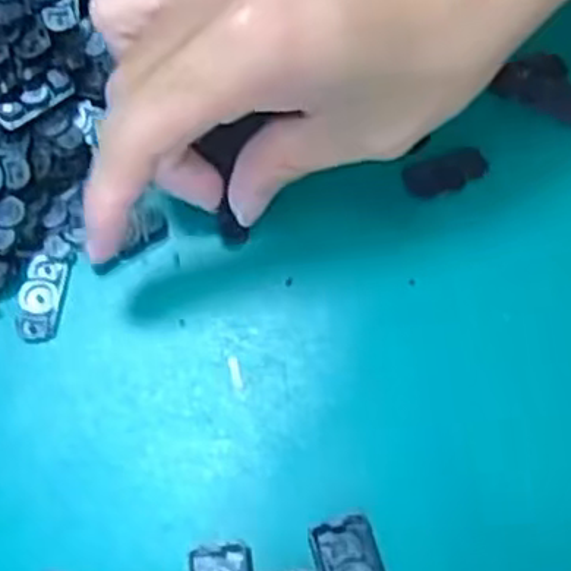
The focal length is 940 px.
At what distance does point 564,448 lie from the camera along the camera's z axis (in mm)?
285

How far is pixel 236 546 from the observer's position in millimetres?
275

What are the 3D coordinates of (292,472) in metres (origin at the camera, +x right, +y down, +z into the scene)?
(0.002, 0.055, 0.283)

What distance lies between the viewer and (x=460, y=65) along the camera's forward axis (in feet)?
0.82

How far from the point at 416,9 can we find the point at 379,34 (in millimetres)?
12

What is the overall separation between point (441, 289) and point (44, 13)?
163mm

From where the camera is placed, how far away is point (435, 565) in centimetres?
27.4

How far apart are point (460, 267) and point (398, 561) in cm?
9.4

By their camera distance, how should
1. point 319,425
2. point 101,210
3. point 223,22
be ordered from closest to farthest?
point 223,22 → point 101,210 → point 319,425

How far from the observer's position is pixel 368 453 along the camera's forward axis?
0.936 ft

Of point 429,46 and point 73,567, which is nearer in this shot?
point 429,46

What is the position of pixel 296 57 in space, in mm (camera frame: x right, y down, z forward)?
(3, -57, 234)

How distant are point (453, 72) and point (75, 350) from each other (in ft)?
0.47

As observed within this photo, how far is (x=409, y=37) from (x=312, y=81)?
27 millimetres

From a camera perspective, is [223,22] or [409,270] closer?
[223,22]

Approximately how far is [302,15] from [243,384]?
118mm

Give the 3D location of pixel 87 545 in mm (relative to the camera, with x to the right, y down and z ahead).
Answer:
(-57, 75, 278)

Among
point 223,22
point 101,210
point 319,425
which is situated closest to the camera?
point 223,22

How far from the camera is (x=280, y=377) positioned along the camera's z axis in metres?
0.29

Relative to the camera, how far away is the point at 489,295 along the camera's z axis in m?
0.30

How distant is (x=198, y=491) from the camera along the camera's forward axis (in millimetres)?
282

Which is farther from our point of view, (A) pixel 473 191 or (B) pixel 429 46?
(A) pixel 473 191

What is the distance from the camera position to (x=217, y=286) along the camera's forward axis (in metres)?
0.31
